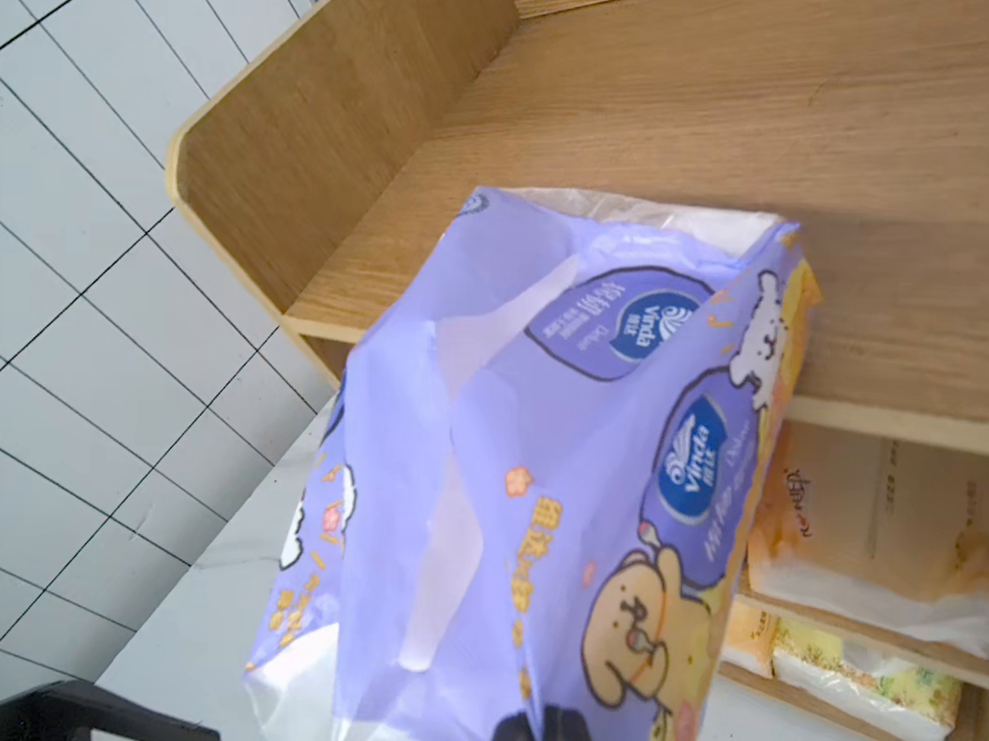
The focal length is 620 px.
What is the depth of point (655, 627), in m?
0.10
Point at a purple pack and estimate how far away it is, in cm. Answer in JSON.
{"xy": [511, 557], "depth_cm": 10.2}
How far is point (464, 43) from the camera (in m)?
0.37
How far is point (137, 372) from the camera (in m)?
0.66
